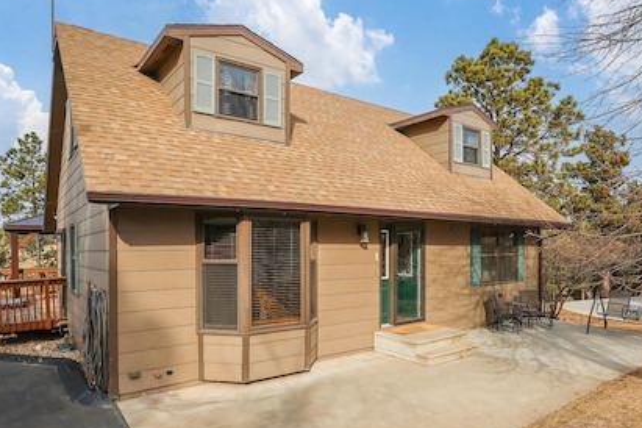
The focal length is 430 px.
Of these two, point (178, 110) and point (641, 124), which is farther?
point (178, 110)

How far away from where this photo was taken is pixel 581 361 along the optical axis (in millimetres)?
7293

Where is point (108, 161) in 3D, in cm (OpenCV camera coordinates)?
(-279, -66, 581)

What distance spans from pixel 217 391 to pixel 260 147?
4144mm

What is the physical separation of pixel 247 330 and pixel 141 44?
741 centimetres

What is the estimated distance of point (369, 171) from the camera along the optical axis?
922 centimetres

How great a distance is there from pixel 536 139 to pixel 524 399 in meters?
16.2

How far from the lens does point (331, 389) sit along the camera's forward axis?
5.84m

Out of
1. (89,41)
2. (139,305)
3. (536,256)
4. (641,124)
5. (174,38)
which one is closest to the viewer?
(641,124)

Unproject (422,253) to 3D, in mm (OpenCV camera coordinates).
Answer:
(2250, 911, 9254)

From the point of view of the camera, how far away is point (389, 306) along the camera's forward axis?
340 inches

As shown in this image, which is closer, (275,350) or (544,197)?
(275,350)

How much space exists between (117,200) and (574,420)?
19.6ft

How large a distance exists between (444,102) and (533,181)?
17.6 feet

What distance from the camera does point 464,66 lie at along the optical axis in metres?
19.6

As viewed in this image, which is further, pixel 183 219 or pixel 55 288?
pixel 55 288

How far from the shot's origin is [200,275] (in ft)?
20.3

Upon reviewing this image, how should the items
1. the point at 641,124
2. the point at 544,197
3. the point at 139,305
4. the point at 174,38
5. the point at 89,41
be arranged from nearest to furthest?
the point at 641,124, the point at 139,305, the point at 174,38, the point at 89,41, the point at 544,197

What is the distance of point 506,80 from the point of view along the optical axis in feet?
62.4

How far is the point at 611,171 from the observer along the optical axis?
3656 millimetres

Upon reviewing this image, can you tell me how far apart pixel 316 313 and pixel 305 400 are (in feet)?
6.45

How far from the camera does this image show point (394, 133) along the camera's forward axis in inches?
492

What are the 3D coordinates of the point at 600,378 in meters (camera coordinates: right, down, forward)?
(4.38, 2.59, 6.28)
